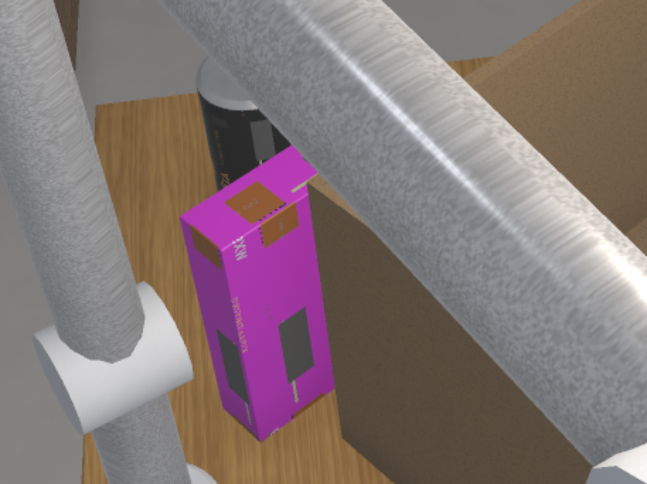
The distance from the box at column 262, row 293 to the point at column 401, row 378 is 9.8 centimetres.
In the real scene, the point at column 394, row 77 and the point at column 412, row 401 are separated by 46.3 centimetres, point to point.
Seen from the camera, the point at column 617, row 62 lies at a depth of 90.3 centimetres.
